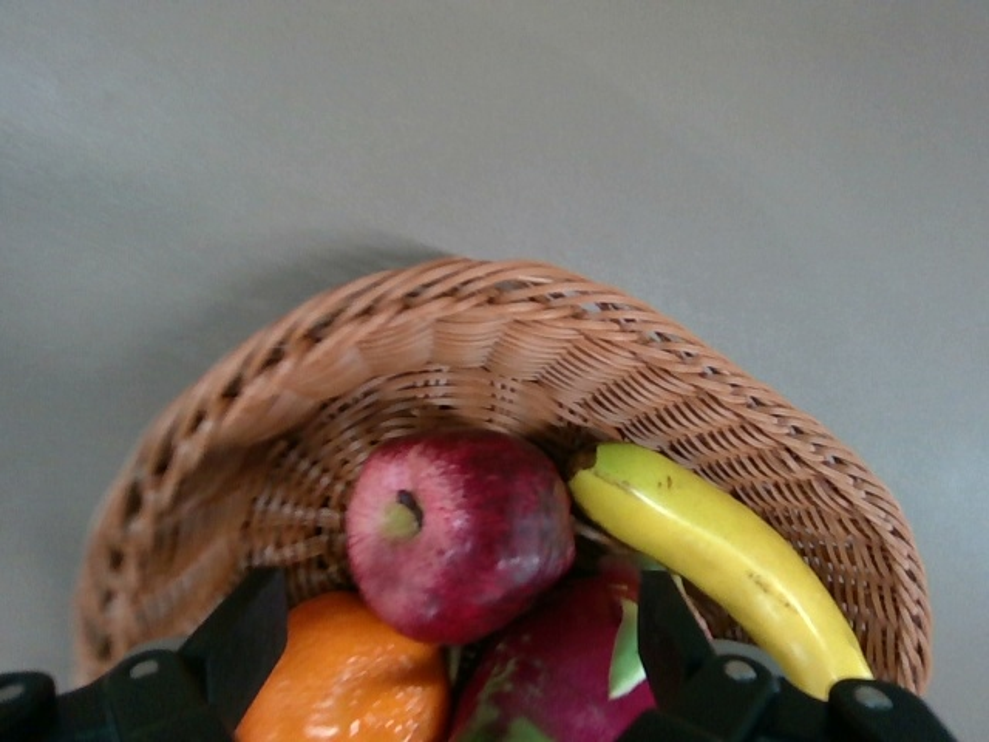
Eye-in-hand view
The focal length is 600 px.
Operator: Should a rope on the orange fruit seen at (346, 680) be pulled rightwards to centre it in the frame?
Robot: Yes
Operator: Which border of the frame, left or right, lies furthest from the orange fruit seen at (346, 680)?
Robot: Right
